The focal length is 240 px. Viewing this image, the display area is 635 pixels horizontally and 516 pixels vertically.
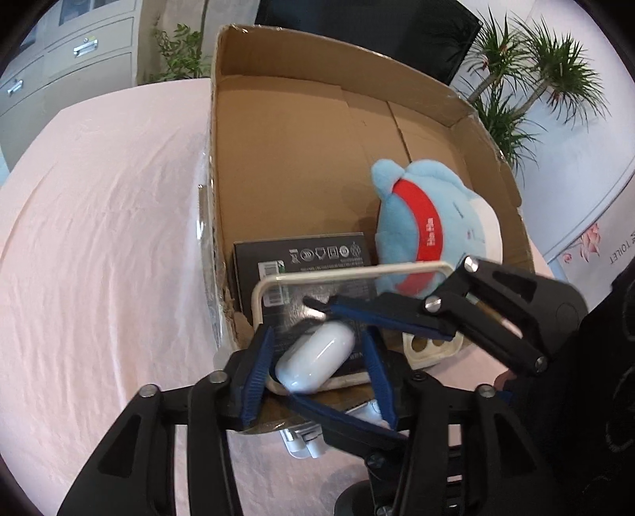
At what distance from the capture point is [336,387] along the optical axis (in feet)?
0.398

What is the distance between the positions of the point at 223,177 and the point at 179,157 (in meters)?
0.171

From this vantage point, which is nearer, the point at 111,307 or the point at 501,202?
the point at 111,307

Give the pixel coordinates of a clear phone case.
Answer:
[345,278]

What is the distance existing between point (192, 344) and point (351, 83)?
13.71 inches

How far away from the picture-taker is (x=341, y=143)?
23.3cm

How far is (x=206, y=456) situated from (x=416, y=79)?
413mm

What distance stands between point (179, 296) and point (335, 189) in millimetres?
171

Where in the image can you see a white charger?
[306,437]

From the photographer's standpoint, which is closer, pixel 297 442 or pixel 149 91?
pixel 297 442

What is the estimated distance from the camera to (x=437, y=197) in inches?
6.36

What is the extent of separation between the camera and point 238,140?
0.190 metres

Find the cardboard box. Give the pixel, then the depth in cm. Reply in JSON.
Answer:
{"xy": [294, 147], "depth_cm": 21.0}

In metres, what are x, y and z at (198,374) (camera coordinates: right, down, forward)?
(-0.091, 0.089, 0.158)

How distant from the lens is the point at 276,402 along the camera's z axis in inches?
4.26

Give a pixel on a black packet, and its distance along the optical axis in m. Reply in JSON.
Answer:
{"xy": [302, 254], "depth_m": 0.148}

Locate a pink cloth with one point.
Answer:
(99,238)

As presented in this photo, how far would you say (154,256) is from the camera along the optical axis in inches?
7.81

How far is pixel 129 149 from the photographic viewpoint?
26.2 centimetres

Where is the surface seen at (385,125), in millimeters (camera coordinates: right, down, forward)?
(92, -177, 273)

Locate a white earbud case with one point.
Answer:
(316,361)

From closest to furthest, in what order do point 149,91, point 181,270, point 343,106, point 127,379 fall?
1. point 127,379
2. point 181,270
3. point 343,106
4. point 149,91

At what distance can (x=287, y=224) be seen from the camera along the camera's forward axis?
188 millimetres
